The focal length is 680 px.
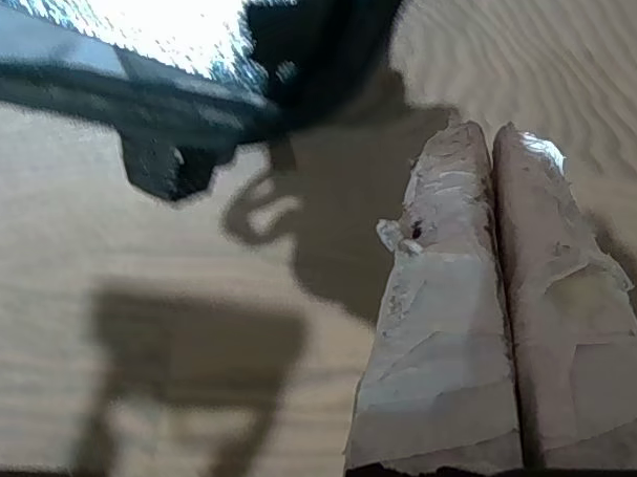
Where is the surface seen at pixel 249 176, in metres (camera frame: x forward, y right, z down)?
(0.439, -0.041, -0.040)

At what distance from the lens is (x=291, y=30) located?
26.9 centimetres

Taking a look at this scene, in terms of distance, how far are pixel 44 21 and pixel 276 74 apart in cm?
8.5

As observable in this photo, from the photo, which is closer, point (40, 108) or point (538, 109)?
point (40, 108)

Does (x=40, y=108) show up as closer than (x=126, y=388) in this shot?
Yes

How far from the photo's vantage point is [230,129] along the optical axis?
0.900ft

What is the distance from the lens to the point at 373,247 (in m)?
0.464

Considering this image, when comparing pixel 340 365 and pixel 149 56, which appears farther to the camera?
pixel 340 365

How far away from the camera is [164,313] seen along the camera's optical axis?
466mm

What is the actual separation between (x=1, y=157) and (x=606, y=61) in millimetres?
384

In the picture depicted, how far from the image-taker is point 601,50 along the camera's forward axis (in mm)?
430

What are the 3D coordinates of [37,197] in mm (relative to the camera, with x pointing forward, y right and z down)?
(433, -163, -25)

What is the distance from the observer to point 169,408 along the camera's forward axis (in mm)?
492

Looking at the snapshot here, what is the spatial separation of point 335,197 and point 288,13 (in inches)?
7.64

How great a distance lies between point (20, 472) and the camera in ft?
1.628

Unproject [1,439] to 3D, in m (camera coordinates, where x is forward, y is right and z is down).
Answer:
(0.486, -0.200, 0.129)

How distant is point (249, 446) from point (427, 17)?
323 millimetres

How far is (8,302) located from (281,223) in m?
0.171

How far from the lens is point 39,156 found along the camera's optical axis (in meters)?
0.424

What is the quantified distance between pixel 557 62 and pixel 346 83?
227 mm

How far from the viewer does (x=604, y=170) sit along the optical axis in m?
0.460
